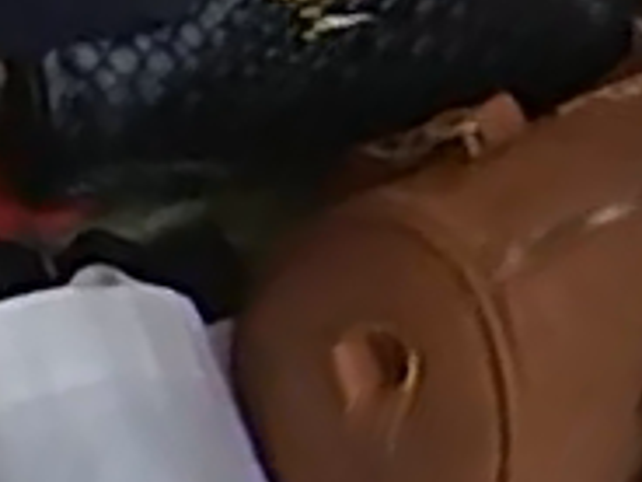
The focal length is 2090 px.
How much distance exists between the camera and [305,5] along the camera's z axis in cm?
69.1

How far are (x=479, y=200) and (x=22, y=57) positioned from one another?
18.4 cm

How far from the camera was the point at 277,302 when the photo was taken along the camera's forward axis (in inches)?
23.20

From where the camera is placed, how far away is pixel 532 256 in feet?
1.786

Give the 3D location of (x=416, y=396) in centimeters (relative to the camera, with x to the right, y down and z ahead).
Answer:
(2.5, 4.1, 55.8)

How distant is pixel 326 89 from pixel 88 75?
83 mm

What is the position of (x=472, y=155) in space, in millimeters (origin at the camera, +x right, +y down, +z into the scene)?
(43, -24, 600)

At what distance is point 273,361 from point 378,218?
0.171 feet

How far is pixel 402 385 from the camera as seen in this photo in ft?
1.833

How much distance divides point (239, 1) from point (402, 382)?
17.5cm

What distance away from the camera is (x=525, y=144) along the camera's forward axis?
60.5 centimetres

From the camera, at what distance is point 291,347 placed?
1.910 feet

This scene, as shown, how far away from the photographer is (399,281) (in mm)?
558

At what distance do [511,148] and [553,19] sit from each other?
145 millimetres

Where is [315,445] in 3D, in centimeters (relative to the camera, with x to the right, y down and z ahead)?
(-0.2, 5.6, 57.3)

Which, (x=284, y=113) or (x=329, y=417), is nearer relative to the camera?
(x=329, y=417)

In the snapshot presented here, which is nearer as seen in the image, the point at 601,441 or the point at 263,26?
the point at 601,441

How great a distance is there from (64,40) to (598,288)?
201 mm

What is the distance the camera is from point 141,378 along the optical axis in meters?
0.568

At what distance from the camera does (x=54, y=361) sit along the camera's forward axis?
55.8cm

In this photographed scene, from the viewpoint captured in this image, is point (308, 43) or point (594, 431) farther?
point (308, 43)
